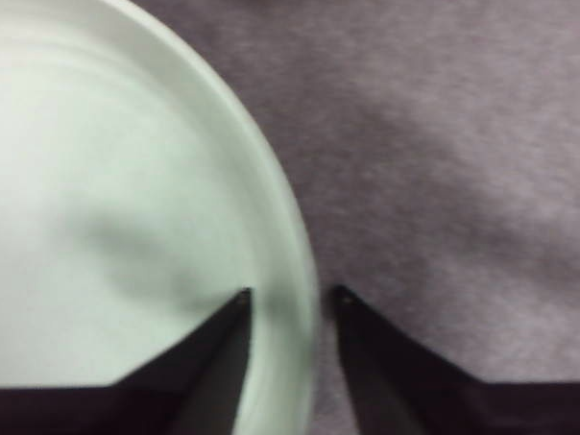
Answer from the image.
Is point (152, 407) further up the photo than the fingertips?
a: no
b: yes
a
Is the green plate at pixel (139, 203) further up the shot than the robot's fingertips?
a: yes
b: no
a
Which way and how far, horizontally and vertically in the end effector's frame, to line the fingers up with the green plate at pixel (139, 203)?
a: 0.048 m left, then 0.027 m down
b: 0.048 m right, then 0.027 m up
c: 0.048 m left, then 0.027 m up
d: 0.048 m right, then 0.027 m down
c
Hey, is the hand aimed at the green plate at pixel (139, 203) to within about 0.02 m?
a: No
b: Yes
a
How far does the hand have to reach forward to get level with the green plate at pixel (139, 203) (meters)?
0.013 m
